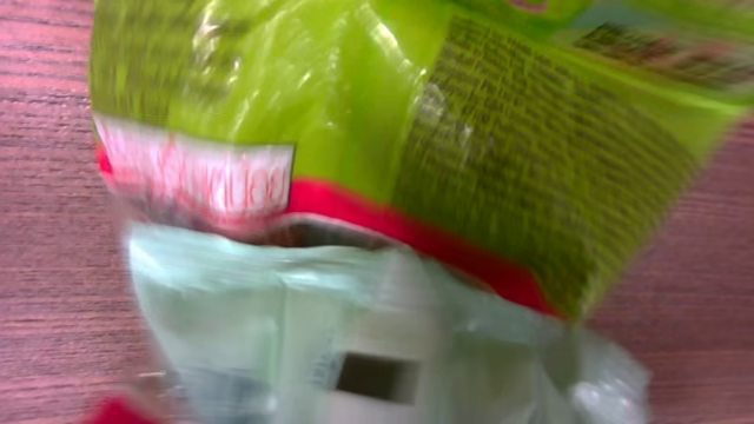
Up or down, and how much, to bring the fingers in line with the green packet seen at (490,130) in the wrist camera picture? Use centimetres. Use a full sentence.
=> Aligning the fingers with the green packet seen at (490,130), as seen in the wrist camera, takes a vertical move of 4.5 centimeters up.
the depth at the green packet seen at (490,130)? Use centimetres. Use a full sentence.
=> From where the picture was taken, the green packet seen at (490,130) is about 11.2 centimeters away.
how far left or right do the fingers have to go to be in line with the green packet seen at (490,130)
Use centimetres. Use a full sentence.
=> The lateral offset of the green packet seen at (490,130) from the gripper fingertips is 3.4 centimeters right.
